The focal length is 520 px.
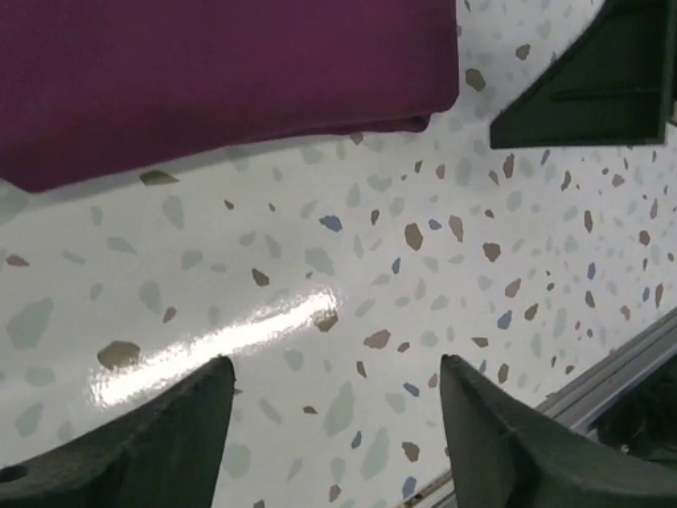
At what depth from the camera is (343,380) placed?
32.2 centimetres

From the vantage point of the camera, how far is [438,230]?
36.2 centimetres

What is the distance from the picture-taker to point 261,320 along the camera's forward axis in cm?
29.4

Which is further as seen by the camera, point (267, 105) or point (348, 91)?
point (348, 91)

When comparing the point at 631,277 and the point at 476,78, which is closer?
the point at 476,78

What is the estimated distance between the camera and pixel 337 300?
0.320 metres

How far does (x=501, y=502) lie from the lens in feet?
0.277

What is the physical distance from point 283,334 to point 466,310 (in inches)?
5.81

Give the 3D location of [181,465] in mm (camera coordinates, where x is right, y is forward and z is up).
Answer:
(-32, 103, -43)

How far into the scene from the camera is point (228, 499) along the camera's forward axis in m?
0.284

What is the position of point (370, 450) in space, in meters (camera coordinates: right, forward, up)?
(0.021, 0.333, -0.129)

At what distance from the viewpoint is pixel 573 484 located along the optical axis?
58 mm

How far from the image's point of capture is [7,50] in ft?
0.699

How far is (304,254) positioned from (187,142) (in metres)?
0.098

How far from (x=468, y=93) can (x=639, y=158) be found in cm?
23.9

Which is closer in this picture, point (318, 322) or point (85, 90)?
point (85, 90)

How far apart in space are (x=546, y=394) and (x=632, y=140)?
26.3 cm

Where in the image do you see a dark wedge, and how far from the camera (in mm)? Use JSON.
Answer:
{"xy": [595, 61], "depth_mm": 233}
